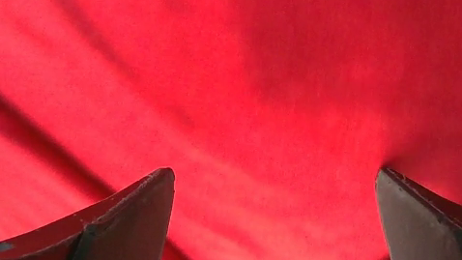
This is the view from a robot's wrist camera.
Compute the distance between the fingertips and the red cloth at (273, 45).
roughly 51 mm
